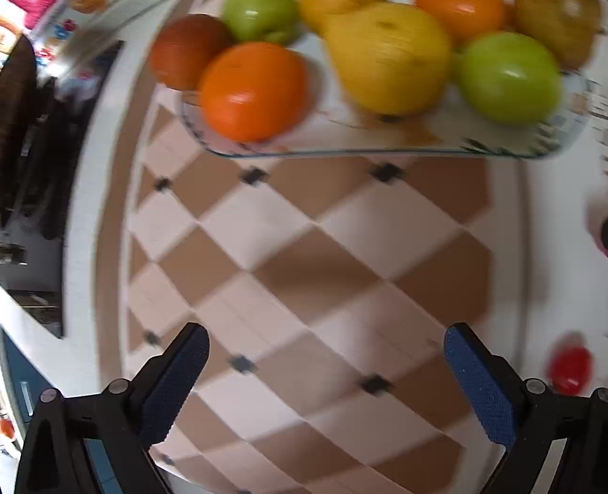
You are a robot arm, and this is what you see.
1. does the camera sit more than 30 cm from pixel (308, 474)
No
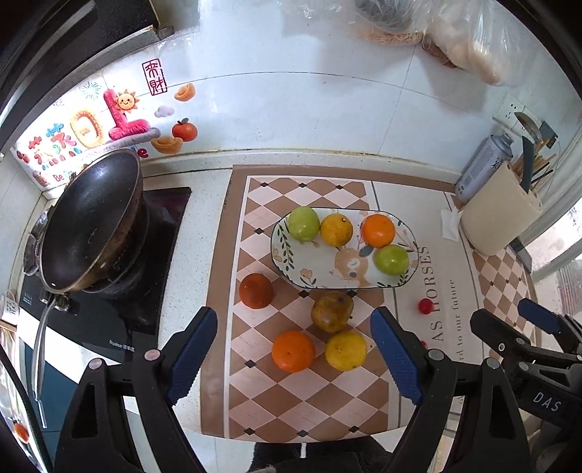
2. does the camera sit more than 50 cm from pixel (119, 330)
No
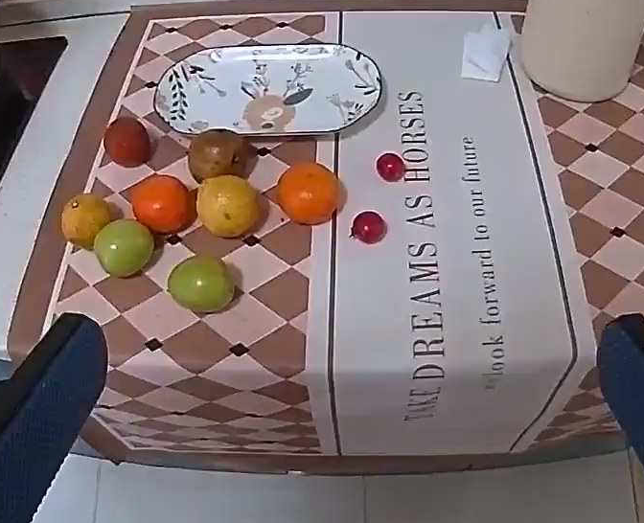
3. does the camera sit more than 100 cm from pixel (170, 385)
No
